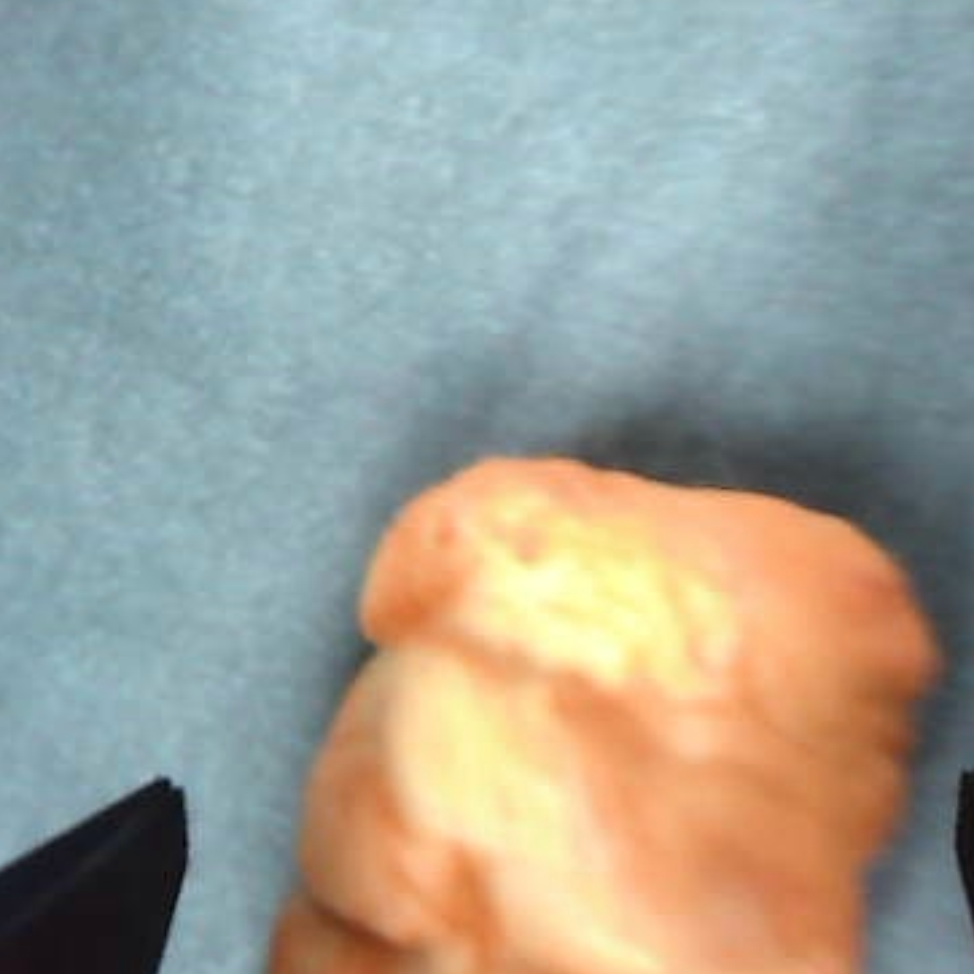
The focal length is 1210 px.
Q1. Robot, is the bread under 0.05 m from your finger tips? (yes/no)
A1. yes

